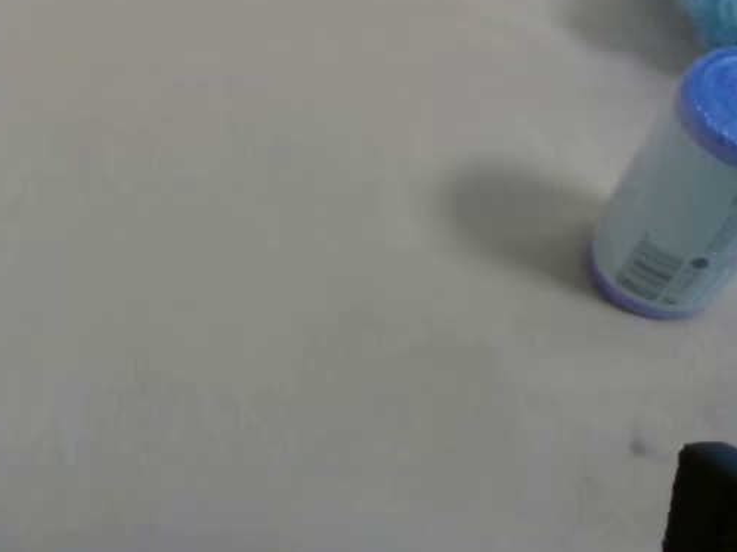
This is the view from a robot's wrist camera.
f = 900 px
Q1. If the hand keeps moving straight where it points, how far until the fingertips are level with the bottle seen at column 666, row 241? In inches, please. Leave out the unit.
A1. 10.6

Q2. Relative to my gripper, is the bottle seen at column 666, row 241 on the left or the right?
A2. right

